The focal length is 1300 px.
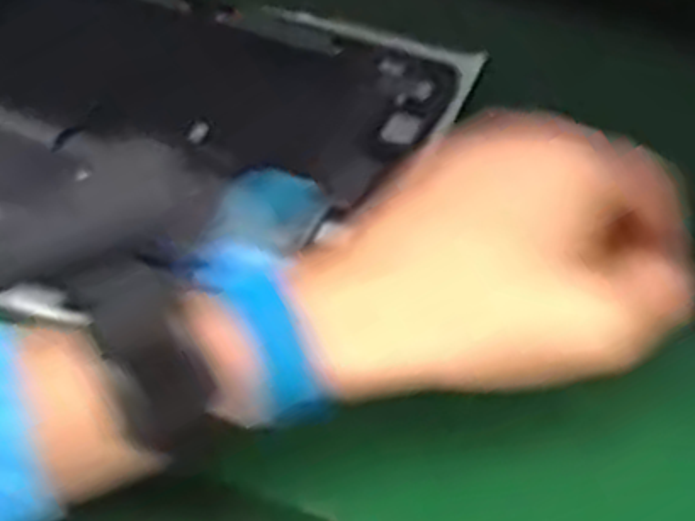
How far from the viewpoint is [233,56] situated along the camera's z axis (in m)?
0.584

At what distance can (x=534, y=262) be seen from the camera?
40.0 cm

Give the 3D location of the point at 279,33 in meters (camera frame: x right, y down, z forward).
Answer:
(-0.031, -0.104, 0.590)

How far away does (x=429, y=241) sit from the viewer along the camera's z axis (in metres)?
0.404

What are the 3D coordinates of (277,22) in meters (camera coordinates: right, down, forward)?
(-0.032, -0.110, 0.596)

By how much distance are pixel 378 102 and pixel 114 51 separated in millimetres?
125

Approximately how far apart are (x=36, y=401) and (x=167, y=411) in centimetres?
3.7

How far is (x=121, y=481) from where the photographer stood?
0.395 m

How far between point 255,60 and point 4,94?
11.1cm

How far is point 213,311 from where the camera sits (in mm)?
392

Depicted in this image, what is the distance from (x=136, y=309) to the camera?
1.278 feet

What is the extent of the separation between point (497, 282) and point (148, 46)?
257mm

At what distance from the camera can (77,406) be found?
1.254 feet

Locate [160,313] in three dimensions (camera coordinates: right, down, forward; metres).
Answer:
(-0.055, 0.015, 0.389)

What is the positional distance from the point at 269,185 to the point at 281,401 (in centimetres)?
8.1

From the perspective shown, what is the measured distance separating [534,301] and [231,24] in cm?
26.0

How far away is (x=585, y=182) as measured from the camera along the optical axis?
41.0 cm
